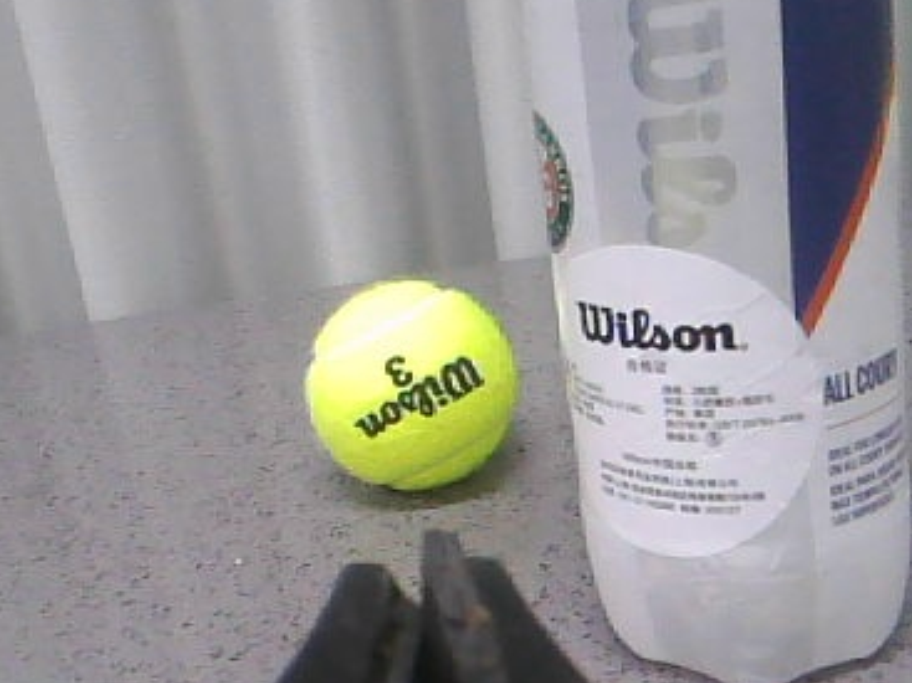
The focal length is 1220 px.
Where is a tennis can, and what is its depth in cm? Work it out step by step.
Location: (724, 247)
Edges: (555, 258), (901, 247)
Apparent size = sqrt((901 - 555)^2 + (258 - 247)^2) = 346 px
Real size ≈ 6.9 cm
Distance = focal length * real size / apparent size = 1220 * 6.9 / 346 = 24.3 cm
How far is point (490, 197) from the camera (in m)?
0.66
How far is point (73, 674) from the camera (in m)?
0.33
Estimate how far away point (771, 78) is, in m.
0.23
